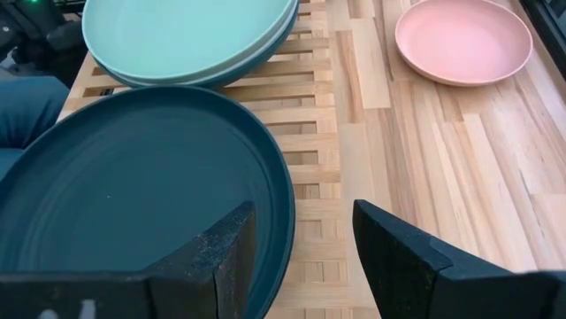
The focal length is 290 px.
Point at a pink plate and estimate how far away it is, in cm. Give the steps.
Location: (464, 40)
Edges: (397, 42), (531, 42)
Size in pixels = 531 - 397 = 134 px
Real size ≈ 20.7 cm
Distance from the camera = focal length × real size / size in pixels = 290 × 20.7 / 134 = 44.8 cm
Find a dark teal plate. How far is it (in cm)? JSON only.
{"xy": [146, 167], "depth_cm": 20.6}
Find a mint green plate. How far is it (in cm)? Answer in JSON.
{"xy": [172, 39], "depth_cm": 24.5}
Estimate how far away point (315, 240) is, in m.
0.19
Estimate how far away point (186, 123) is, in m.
0.21
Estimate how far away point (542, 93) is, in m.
0.41
